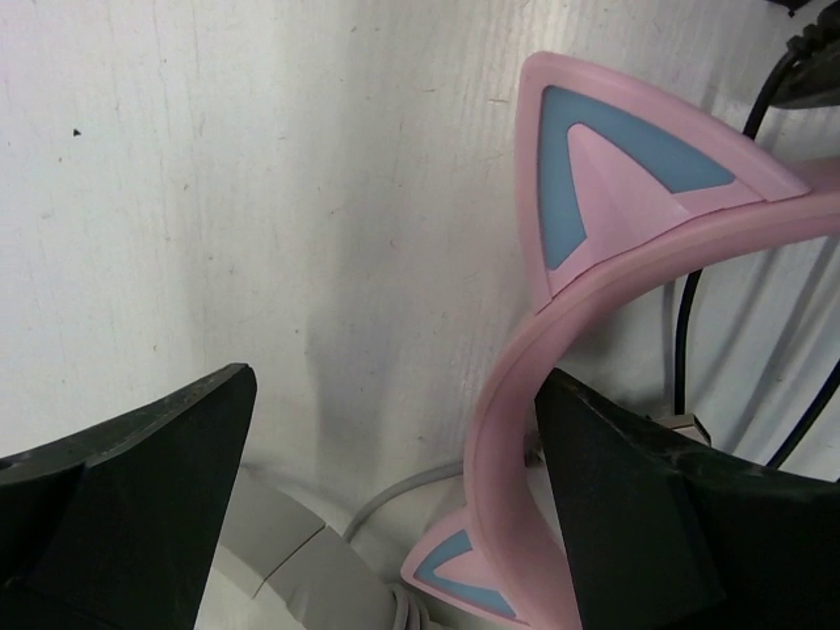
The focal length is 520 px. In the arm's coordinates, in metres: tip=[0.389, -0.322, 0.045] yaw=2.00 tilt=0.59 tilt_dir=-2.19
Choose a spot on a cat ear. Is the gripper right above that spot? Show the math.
Cat ear: pixel (620, 160)
Going straight down, the gripper lands at: (417, 345)
Error right in the picture ~ 0.053 m
Error up in the picture ~ 0.063 m
Picture right, in the arm's axes = (cos(yaw), sin(yaw)) = (cos(2.00), sin(2.00)) = (-0.416, 0.909)
Picture up, in the arm's axes = (-sin(yaw), cos(yaw)) = (-0.909, -0.416)
Move = error right * picture right + error up * picture up = 0.053 * (-0.416, 0.909) + 0.063 * (-0.909, -0.416) = (-0.079, 0.022) m
Goal = tip + move = (0.389, -0.322) + (-0.079, 0.022) = (0.310, -0.300) m
Distance to move = sqrt((-0.079)**2 + 0.022**2) = 0.082 m
Lined up (within 0.02 m)? 0.082 >= 0.02, so no
